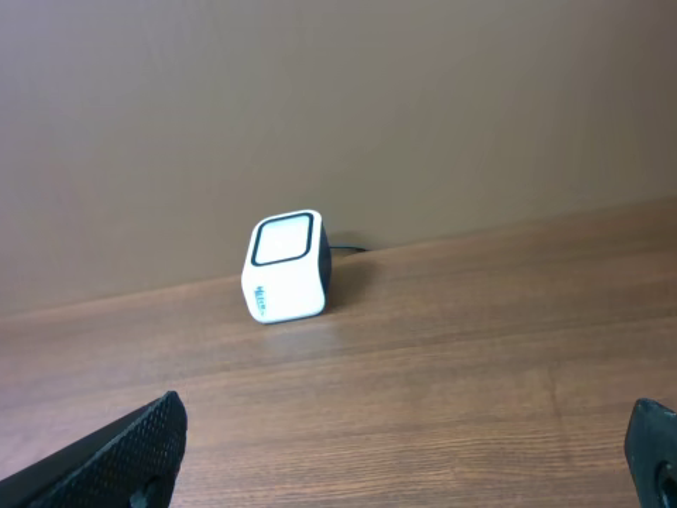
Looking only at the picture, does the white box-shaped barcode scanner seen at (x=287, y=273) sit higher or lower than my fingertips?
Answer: The white box-shaped barcode scanner seen at (x=287, y=273) is higher in the picture.
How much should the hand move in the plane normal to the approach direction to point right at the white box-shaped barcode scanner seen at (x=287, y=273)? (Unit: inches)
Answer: The gripper should go 5.3 inches left and 6.2 inches down.
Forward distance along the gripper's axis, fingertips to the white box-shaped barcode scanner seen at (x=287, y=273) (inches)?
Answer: About 14.8 inches along the axis.
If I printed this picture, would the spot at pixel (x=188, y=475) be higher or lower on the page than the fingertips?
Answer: In the picture, the spot at pixel (x=188, y=475) appears lower than the fingertips.
